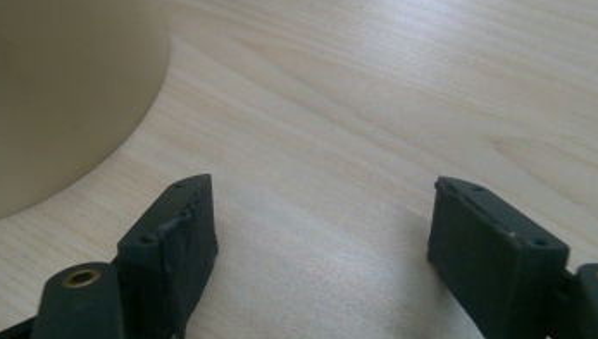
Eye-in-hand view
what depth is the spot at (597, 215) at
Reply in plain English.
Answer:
Somewhere near 12.1 centimetres.
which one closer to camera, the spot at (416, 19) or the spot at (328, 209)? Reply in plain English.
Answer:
I'd say the spot at (328, 209).
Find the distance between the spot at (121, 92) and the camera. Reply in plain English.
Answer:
About 11.7 centimetres.
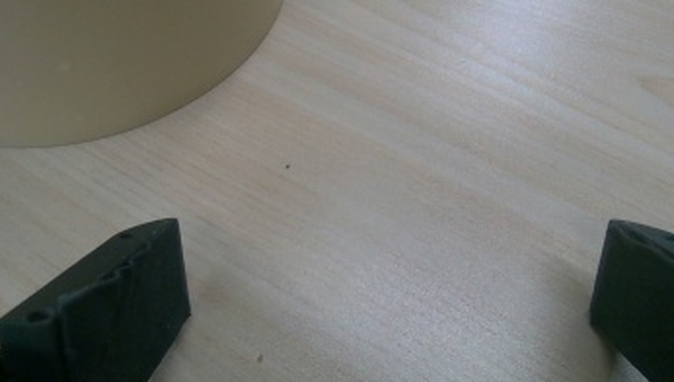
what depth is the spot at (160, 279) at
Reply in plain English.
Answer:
Somewhere near 7.6 centimetres.
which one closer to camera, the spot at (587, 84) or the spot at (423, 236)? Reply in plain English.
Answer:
I'd say the spot at (423, 236).
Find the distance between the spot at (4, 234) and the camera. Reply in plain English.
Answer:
About 11.2 centimetres.
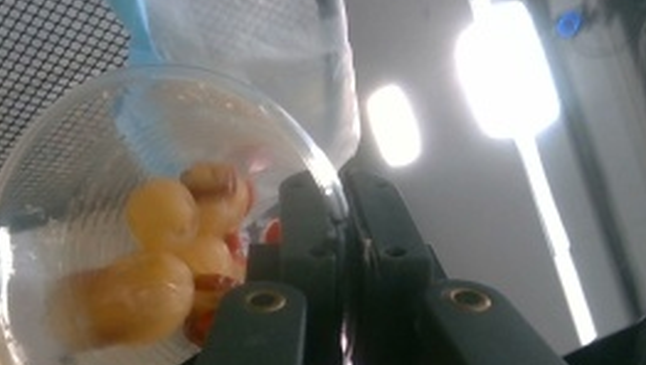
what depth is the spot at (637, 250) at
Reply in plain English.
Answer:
Somewhere near 258.8 centimetres.
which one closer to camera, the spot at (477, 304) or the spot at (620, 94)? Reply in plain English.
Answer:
I'd say the spot at (477, 304).
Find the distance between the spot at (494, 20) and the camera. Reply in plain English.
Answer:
About 254.8 centimetres.
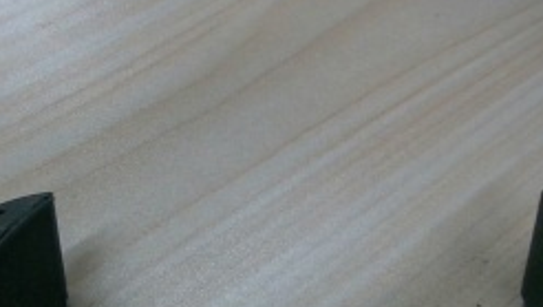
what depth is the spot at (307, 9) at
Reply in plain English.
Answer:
Somewhere near 14.5 centimetres.
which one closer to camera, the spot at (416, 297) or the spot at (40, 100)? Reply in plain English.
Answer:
I'd say the spot at (416, 297).
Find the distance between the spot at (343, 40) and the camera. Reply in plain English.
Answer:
About 13.9 centimetres.
